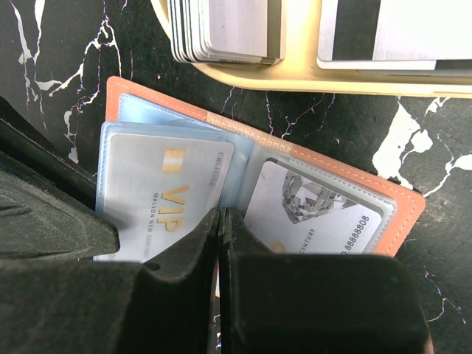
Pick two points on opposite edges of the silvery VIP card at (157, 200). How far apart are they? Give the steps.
True size ~ 5.4 cm
Opposite edges: (103, 196), (215, 205)
Size in pixels = sqrt((215 - 103)**2 + (205 - 196)**2) = 112 px
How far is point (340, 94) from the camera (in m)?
0.117
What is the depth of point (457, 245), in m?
0.119
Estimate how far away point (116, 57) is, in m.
0.150
